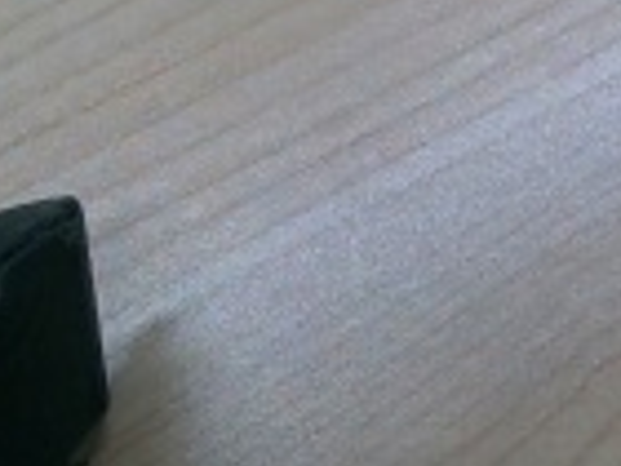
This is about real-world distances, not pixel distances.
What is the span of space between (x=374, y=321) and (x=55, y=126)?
0.045 metres

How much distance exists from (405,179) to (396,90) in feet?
0.039

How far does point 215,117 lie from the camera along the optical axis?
0.380 feet

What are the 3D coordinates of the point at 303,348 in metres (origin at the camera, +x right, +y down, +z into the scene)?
(0.000, 0.012, 0.103)

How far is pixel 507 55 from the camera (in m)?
0.114

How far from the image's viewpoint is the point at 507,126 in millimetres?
110

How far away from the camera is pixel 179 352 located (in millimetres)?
105

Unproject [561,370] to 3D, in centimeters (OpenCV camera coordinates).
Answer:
(2.6, 1.4, 9.8)

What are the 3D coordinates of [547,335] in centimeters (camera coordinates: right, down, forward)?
(2.5, 1.1, 10.0)

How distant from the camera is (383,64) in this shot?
4.56 inches

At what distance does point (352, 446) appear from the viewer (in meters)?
0.098

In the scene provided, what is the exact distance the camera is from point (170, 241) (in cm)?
11.0

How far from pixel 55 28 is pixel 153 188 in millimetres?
27

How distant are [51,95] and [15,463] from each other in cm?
5.4

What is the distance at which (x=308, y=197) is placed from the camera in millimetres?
110

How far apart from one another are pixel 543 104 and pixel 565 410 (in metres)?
0.036

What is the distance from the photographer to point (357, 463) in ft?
0.319

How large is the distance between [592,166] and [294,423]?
43 mm
